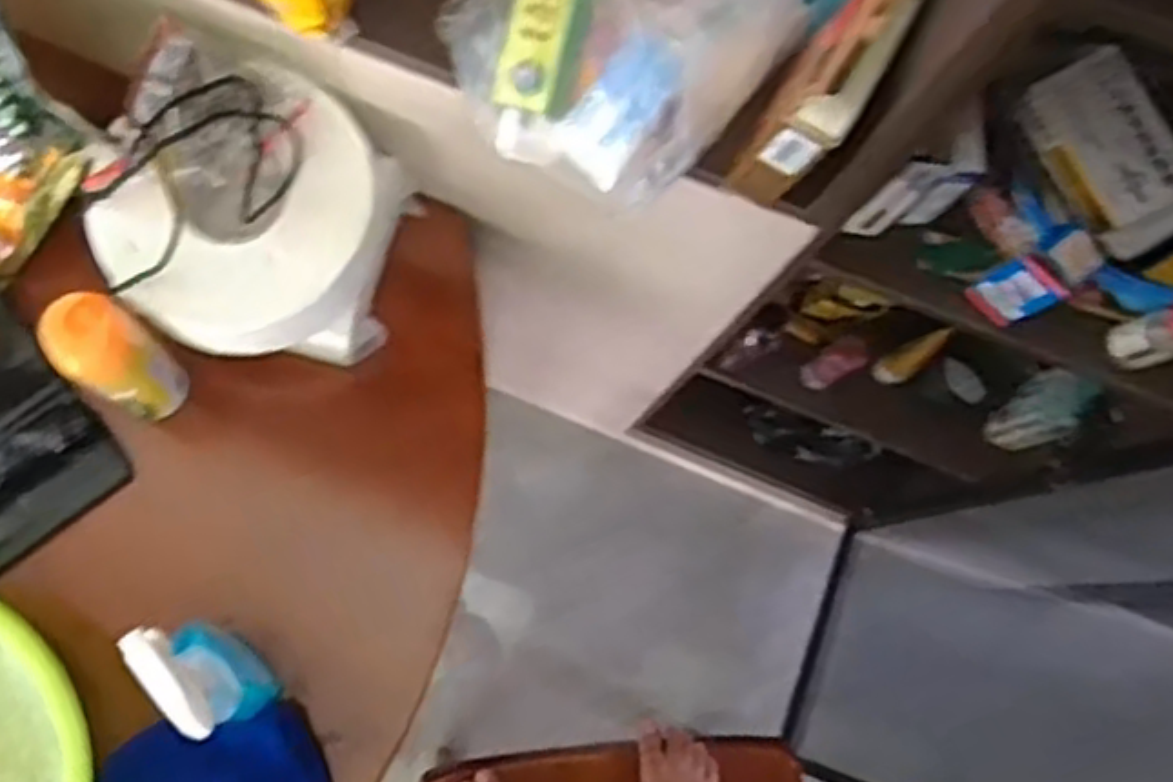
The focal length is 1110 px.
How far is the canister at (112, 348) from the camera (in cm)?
89.7
